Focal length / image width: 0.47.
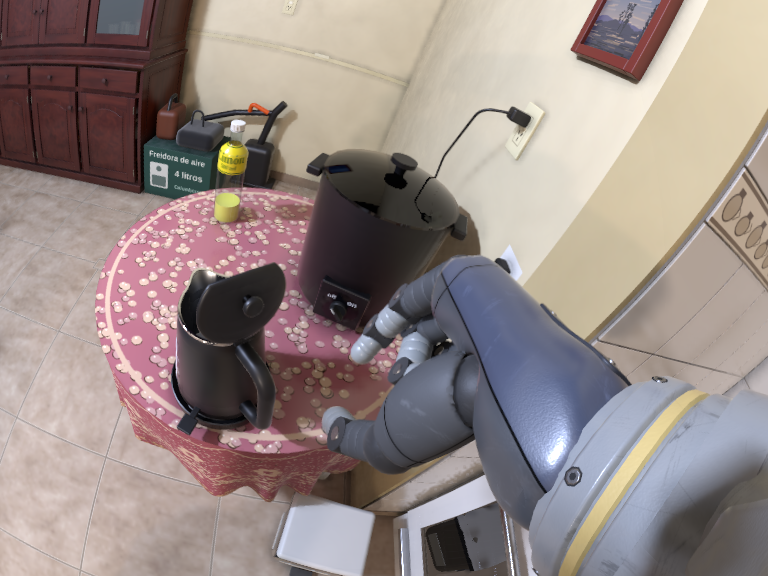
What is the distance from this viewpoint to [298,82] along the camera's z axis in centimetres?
190.7

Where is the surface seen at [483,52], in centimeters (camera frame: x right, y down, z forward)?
(31.0, -73.3, 92.0)

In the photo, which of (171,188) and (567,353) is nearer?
(567,353)

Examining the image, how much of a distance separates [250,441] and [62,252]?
167.1cm

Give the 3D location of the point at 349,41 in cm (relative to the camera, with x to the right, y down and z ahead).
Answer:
(-20.1, -143.8, 174.4)

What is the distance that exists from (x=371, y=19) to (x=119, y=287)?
6.291 ft

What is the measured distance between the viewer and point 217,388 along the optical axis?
45.7cm

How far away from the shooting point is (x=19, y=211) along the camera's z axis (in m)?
1.302

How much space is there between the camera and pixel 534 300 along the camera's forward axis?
11.0 centimetres

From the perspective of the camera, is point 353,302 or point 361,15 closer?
point 353,302

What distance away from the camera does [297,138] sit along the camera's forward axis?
85.58 inches

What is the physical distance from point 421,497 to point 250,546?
1.914 ft

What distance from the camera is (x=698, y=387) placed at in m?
0.558

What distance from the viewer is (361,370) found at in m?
0.709

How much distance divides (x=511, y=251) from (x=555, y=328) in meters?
0.557

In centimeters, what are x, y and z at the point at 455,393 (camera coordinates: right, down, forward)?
(2.0, 2.9, 9.5)

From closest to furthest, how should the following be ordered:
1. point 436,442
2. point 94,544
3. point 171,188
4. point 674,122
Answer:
point 436,442 < point 674,122 < point 94,544 < point 171,188

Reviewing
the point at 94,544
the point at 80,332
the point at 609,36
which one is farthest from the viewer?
the point at 80,332

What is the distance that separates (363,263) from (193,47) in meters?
2.108

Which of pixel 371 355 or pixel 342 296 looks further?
pixel 342 296

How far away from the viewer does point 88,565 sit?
594 mm

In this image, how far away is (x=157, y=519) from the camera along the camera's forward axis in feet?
2.691

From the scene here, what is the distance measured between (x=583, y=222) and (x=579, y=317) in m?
0.136
